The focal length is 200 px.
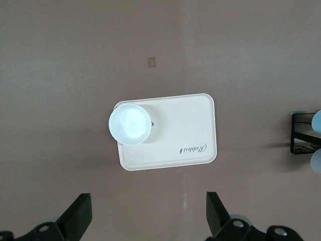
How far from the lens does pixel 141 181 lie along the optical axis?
24.86 inches

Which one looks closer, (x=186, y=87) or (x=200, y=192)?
(x=186, y=87)

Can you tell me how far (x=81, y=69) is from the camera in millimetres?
577

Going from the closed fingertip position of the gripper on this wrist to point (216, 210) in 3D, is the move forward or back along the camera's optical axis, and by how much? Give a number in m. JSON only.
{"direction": "back", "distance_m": 0.042}

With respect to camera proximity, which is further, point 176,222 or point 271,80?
point 176,222

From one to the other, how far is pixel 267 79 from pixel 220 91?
147 mm

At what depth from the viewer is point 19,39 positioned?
0.561 metres

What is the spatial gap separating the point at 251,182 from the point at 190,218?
23.5 cm

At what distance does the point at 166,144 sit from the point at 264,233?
513 millimetres

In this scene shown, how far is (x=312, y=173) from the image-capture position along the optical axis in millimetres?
637

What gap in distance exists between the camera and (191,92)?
0.592m

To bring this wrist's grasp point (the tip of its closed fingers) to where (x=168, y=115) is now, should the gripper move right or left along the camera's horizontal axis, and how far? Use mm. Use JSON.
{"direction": "right", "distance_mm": 29}

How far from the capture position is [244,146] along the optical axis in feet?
2.035

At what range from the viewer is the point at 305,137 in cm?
56.3

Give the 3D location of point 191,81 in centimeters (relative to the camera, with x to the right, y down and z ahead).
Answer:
(8.8, -12.3, 58.8)

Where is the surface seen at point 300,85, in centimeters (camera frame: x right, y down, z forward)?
(42.8, -11.6, 59.5)

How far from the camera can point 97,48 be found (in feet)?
1.866

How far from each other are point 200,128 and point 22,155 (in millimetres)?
569

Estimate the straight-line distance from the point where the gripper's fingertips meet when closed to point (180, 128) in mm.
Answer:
450

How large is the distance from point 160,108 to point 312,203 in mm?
606

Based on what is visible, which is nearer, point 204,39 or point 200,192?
point 204,39

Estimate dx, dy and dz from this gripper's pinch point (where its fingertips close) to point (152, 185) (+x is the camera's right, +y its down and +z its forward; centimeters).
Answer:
(-2.0, 14.1, 46.9)

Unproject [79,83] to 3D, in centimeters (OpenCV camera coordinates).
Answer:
(-24.8, -11.9, 58.2)

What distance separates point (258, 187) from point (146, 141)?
0.403 meters

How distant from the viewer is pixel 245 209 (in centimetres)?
65.2
